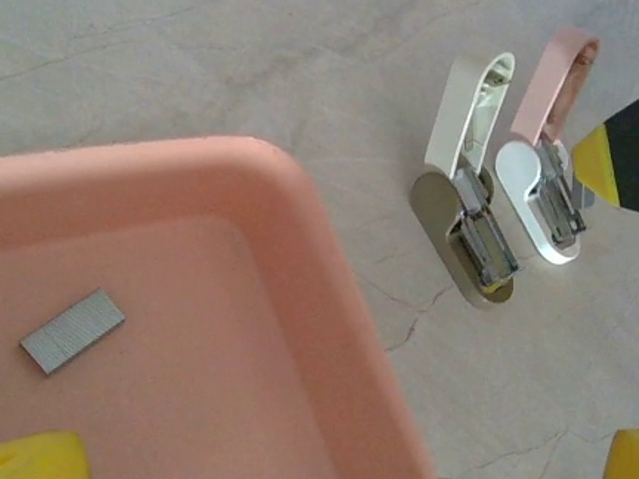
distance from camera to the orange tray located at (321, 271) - 18 cm
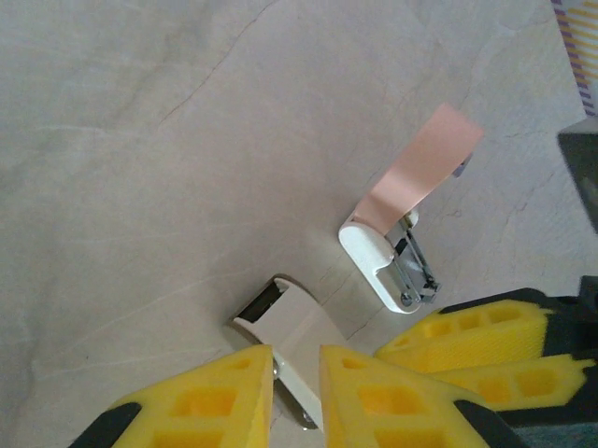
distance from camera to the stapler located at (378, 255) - 16 cm
